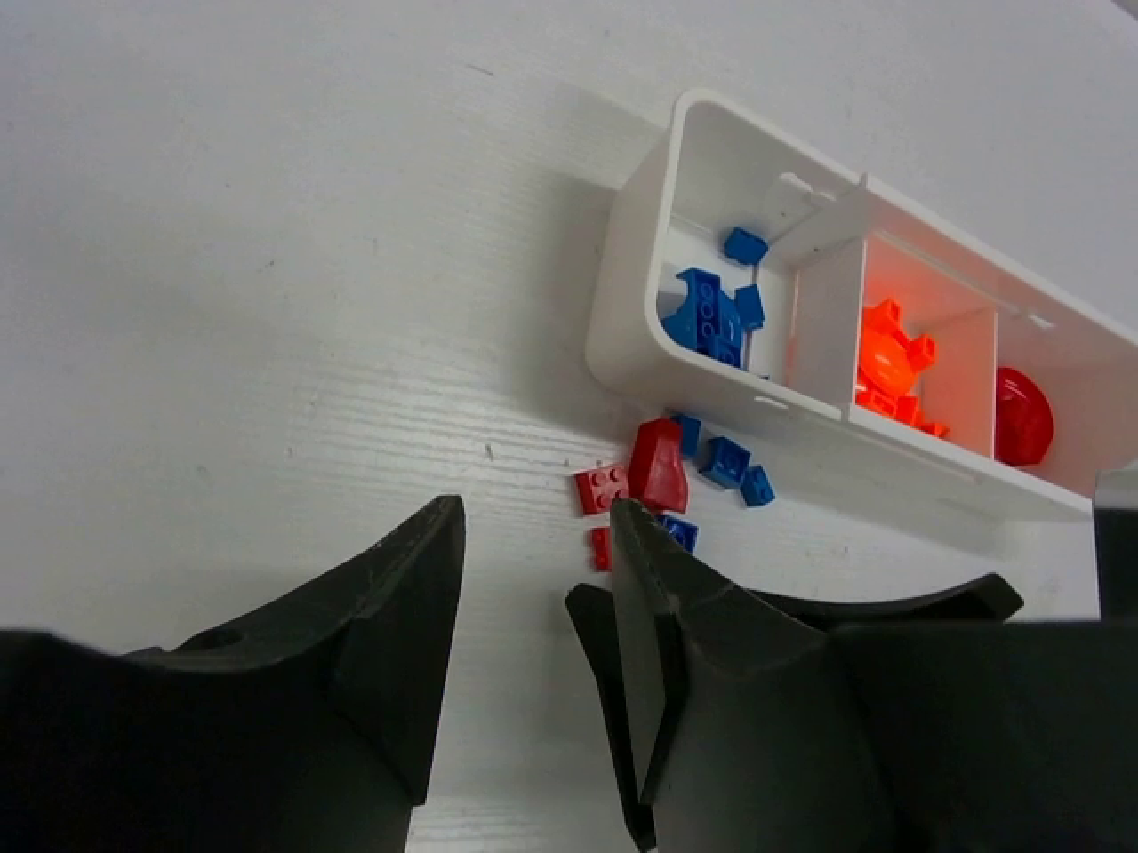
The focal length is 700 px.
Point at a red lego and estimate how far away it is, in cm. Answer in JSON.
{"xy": [658, 480], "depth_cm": 25.4}
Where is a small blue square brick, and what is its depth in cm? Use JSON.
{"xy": [729, 461], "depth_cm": 28.0}
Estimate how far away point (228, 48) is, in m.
0.23
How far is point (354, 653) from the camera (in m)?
0.07
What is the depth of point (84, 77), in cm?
20.5
